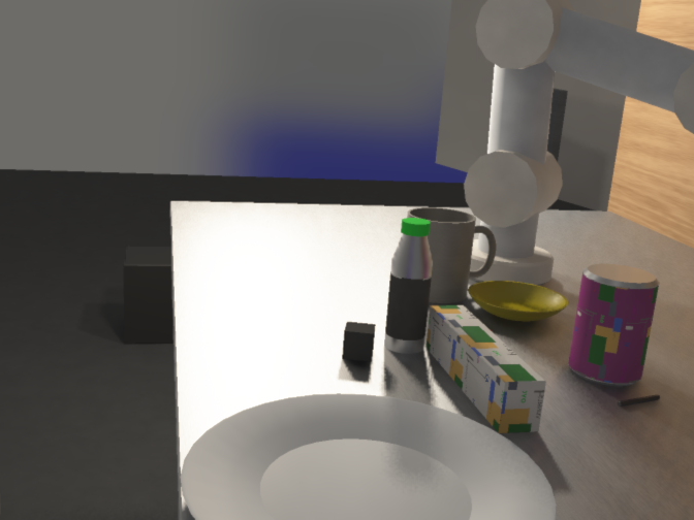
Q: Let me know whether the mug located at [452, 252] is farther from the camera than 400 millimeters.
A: yes
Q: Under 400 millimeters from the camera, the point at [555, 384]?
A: no
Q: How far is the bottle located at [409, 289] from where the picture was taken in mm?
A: The bottle located at [409, 289] sits about 861 millimeters away.
